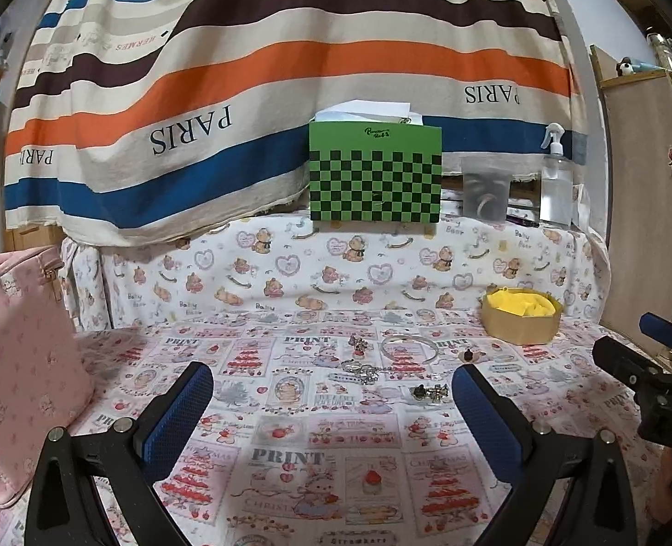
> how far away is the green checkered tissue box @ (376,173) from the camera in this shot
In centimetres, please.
Looks like 34.5 cm.
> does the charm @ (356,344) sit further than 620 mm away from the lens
No.
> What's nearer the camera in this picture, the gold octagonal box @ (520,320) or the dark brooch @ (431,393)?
That would be the dark brooch.
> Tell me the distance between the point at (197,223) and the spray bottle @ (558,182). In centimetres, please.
It's about 64.3 cm.
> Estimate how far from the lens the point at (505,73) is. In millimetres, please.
Looks like 352 mm.
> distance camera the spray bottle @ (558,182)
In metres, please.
It's about 0.401 m away.
